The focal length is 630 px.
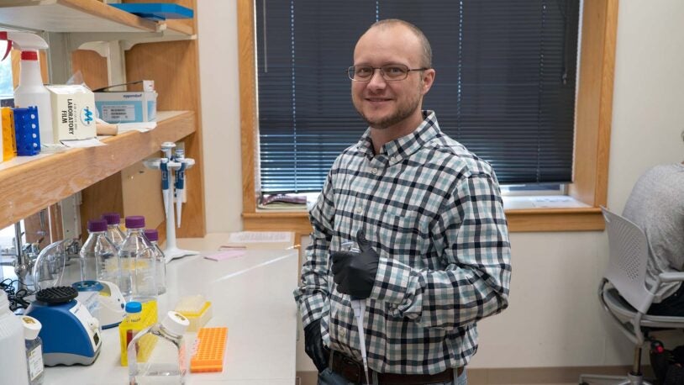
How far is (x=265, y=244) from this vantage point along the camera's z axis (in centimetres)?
284

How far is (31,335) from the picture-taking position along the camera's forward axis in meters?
1.21

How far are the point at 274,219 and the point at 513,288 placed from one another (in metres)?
1.25

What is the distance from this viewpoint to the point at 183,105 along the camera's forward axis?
2.92m

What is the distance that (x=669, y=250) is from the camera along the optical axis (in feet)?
8.96

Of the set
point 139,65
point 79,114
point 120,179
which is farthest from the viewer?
point 139,65

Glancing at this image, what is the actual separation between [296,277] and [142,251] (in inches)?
22.1

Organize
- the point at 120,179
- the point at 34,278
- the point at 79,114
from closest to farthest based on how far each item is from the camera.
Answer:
the point at 79,114, the point at 34,278, the point at 120,179

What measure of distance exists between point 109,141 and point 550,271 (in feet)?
7.77

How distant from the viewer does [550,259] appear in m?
3.17

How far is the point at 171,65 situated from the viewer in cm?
290

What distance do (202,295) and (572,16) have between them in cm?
230

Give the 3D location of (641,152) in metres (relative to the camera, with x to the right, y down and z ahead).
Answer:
(1.48, -0.20, 3.13)

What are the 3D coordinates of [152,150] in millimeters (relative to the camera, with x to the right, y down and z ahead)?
(-601, -132, 2010)

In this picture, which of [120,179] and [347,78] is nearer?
[120,179]

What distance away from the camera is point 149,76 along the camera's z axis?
2.89 metres

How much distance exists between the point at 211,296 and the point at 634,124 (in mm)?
2234

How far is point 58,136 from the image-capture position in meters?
1.33

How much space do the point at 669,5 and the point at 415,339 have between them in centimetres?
237

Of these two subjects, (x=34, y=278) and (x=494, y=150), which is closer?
(x=34, y=278)

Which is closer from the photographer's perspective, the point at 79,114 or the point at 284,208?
the point at 79,114

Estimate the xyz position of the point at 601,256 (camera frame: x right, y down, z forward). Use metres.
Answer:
(1.30, 0.32, 3.18)

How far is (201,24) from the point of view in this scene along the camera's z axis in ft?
9.73
